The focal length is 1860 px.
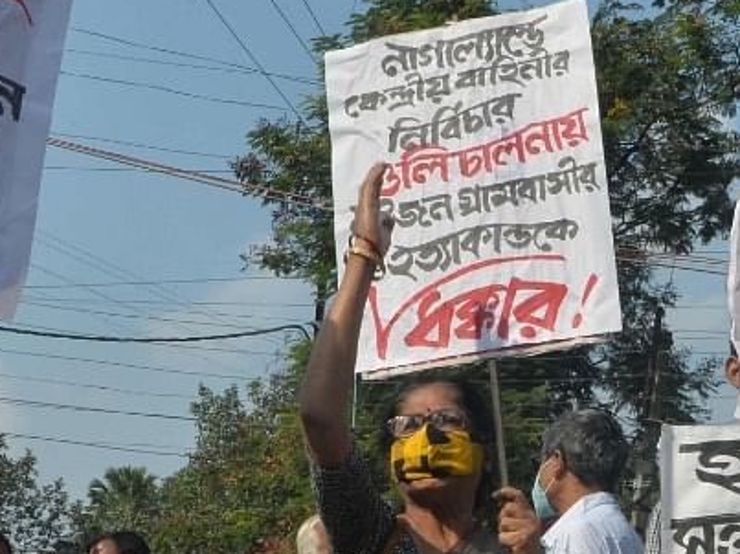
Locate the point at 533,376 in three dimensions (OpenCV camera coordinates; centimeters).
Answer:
(213, 130, 2426)

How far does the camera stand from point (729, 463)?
4.06 m

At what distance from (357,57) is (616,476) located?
4.98 ft

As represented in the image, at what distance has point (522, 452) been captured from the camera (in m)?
24.0

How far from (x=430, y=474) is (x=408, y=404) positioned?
192 mm

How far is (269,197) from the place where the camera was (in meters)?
22.2

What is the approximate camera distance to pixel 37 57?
4572 millimetres

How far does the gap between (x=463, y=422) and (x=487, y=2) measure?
20.4 meters

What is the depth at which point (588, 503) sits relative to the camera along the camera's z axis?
5.59 m

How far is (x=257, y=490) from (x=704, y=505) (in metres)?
26.2

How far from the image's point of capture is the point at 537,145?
200 inches

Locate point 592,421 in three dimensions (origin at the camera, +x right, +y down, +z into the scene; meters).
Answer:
(0.70, 0.46, 5.85)

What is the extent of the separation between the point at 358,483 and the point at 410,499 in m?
0.19

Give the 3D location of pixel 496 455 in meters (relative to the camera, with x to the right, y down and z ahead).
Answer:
(0.30, 0.43, 4.43)

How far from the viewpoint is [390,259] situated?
5082 mm

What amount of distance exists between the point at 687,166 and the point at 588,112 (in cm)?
1964

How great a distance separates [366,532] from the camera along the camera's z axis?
3.97 m

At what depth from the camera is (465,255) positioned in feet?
16.4
